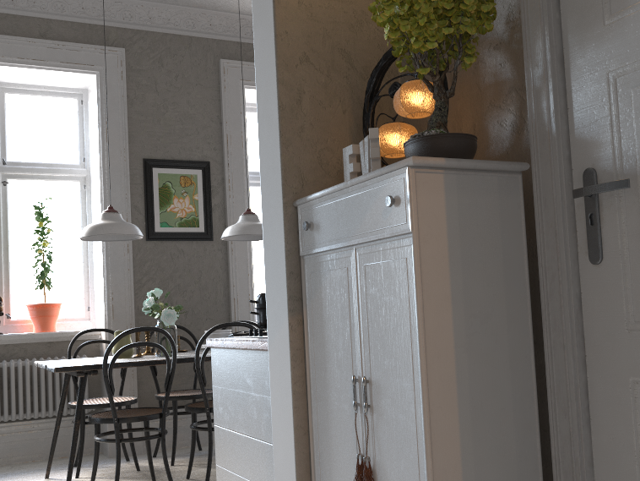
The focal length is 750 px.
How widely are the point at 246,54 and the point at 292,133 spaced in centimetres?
391

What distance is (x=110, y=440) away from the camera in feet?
12.7

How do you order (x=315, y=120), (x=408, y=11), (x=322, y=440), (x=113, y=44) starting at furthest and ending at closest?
1. (x=113, y=44)
2. (x=315, y=120)
3. (x=322, y=440)
4. (x=408, y=11)

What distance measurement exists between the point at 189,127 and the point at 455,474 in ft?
14.7

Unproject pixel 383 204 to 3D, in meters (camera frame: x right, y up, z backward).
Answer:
(0.16, 0.09, -1.88)

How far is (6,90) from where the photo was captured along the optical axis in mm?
5584

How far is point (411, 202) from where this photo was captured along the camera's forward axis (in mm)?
1765

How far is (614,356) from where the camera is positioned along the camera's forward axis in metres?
1.73

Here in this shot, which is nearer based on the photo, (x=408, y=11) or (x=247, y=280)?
(x=408, y=11)

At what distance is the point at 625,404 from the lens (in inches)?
67.0

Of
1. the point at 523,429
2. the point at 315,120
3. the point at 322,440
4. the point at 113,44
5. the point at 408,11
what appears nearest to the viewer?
the point at 523,429

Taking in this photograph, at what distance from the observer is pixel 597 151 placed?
178 cm

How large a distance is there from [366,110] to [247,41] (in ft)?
12.9

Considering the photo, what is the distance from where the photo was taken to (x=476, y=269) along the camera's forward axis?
1827mm

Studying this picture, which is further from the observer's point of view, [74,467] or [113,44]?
[113,44]

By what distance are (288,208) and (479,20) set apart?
0.79 metres

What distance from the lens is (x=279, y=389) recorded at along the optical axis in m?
2.36

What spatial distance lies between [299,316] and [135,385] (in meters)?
3.38

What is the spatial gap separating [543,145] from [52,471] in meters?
4.10

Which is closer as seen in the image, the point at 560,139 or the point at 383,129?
the point at 560,139

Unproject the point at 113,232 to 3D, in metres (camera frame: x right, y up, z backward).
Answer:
(-1.20, 0.04, -4.32)

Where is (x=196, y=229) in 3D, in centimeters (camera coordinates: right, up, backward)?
(-95, 8, -571)

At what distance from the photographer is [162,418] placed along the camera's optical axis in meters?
3.98
